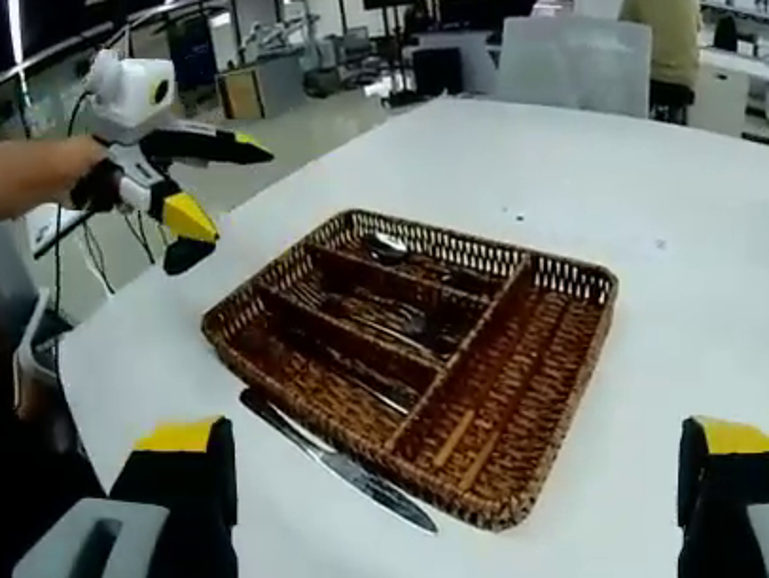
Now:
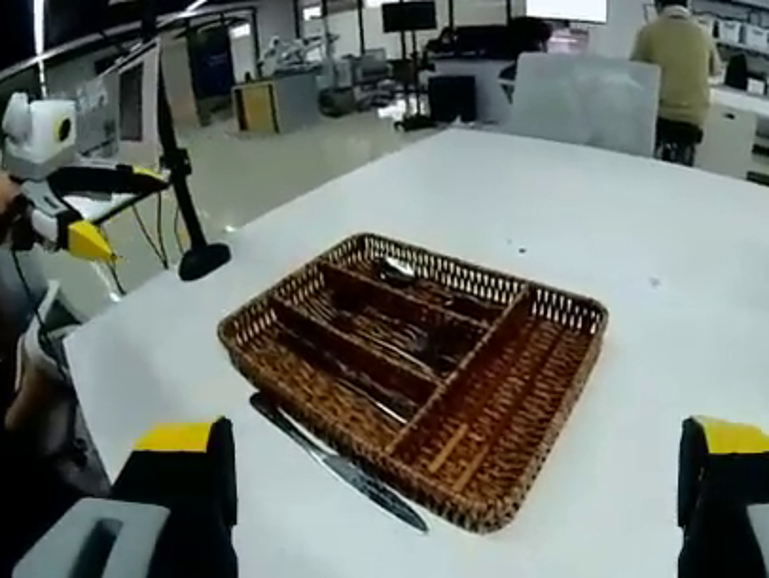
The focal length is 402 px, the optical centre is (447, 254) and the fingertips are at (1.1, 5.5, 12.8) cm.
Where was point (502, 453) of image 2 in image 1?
[513, 441]
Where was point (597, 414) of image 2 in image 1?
[610, 389]
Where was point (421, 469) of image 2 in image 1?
[425, 464]
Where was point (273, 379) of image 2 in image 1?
[261, 374]
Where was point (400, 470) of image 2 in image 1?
[402, 469]
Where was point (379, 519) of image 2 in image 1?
[384, 519]
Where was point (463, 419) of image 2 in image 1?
[468, 406]
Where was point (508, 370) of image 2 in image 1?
[514, 348]
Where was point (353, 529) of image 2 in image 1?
[357, 529]
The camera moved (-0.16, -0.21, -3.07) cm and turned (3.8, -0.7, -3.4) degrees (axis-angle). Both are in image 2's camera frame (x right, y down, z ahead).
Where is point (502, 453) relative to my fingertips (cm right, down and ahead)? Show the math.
Match in image 1: (513, 441)
Lens distortion: too large to triangulate
Estimated depth ≈ 30.4 cm
Right of the camera ≈ 4.6 cm
Down from the camera ≈ 16.7 cm
From the fingertips = (right, down, depth) − fingertips = (4.6, 16.7, 30.4) − (1.1, 5.5, 12.8) = (3.5, 11.2, 17.6) cm
Between the fingers? no
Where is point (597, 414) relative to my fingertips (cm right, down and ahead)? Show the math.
Match in image 1: (610, 389)
Lens distortion: too large to triangulate
Estimated depth ≈ 33.3 cm
Right of the camera ≈ 13.9 cm
Down from the camera ≈ 14.8 cm
From the fingertips = (right, down, depth) − fingertips = (13.9, 14.8, 33.3) − (1.1, 5.5, 12.8) = (12.8, 9.3, 20.5) cm
Between the fingers? no
